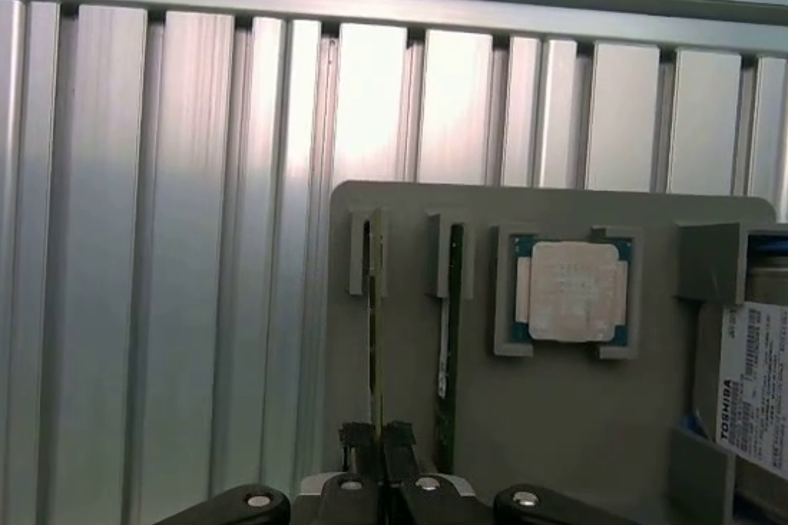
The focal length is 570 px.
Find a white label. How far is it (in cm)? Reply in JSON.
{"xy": [761, 419], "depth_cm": 21.2}
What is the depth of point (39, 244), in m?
0.26
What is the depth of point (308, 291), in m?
0.26
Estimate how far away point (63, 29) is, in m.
0.26
